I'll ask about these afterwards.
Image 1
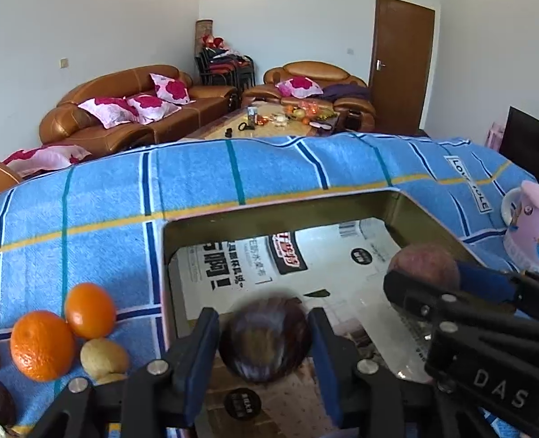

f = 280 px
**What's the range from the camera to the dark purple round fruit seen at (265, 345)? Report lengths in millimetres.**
97

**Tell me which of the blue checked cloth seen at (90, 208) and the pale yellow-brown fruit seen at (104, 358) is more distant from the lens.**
blue checked cloth

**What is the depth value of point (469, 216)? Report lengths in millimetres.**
258

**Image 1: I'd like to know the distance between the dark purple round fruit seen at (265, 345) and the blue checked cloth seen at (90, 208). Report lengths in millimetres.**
189

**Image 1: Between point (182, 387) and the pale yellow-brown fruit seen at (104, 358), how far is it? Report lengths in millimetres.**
85

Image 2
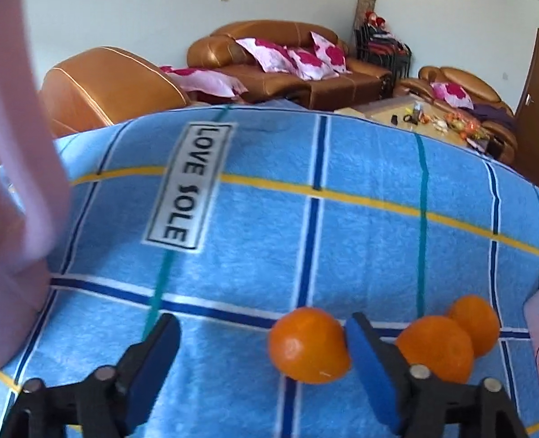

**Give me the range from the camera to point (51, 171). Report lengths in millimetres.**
84

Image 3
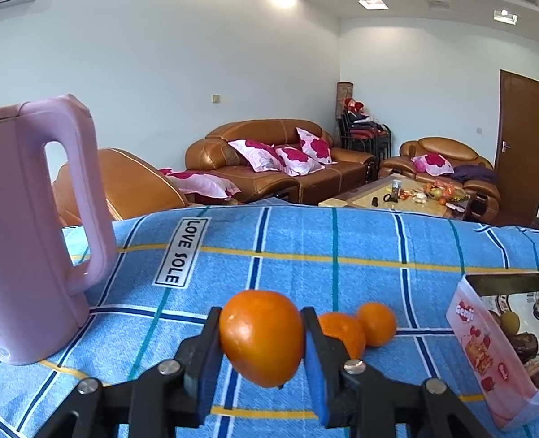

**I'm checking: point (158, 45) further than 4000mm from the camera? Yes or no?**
no

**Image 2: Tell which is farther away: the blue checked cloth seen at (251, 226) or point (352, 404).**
blue checked cloth seen at (251, 226)

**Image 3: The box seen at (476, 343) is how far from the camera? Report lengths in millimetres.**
163

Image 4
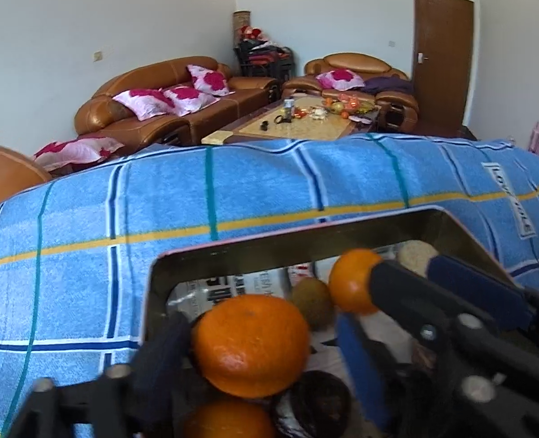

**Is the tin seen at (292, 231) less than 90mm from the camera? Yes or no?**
no

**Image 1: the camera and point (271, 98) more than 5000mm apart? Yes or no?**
no

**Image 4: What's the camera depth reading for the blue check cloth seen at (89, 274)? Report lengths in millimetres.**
171

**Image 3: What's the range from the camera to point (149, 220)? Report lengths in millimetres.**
312

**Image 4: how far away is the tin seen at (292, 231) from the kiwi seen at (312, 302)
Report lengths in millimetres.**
42

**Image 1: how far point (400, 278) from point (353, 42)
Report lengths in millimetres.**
4116

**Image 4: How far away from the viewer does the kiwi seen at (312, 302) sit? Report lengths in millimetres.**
145

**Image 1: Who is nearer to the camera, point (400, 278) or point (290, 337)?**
point (290, 337)

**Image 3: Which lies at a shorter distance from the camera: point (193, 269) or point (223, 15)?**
point (193, 269)

